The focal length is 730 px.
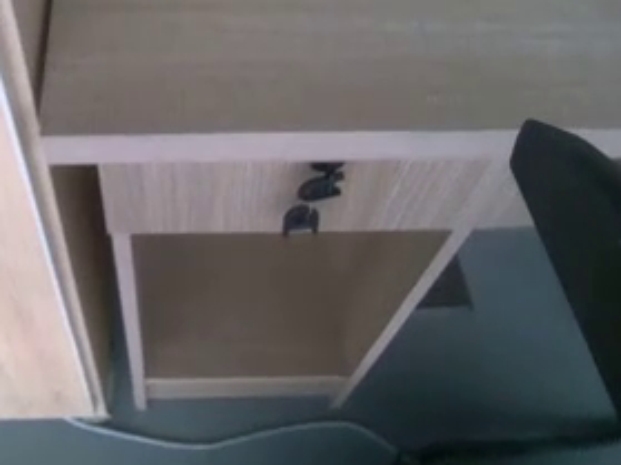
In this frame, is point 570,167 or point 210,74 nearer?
point 570,167

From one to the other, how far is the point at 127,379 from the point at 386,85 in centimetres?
73.5

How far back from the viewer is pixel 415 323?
1175mm

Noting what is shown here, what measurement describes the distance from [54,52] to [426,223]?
0.298m

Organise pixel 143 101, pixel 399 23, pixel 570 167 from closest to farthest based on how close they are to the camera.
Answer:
pixel 570 167, pixel 143 101, pixel 399 23

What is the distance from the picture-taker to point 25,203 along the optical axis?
463mm

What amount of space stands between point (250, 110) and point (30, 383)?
21.70 inches

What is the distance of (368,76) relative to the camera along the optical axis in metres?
0.449

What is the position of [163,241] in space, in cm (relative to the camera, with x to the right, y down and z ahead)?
(-20.8, 1.4, 102.2)

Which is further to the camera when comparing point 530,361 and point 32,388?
point 530,361

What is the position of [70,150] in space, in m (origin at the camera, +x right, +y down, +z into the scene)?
(-0.137, -0.046, 0.401)

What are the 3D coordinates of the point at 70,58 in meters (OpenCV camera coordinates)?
(-0.143, -0.104, 0.417)

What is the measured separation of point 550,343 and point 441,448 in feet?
0.815

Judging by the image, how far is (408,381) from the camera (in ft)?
3.705

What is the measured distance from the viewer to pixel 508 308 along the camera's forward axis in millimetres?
1219

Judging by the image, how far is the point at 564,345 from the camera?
1211 millimetres

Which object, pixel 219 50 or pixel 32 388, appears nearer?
pixel 219 50

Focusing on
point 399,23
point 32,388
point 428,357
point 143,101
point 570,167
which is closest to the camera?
point 570,167

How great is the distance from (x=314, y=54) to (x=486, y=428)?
0.806 m

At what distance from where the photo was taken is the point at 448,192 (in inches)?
20.91

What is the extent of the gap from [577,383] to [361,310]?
0.442 m

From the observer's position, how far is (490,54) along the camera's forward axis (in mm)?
475

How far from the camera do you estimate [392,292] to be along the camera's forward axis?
0.789 metres
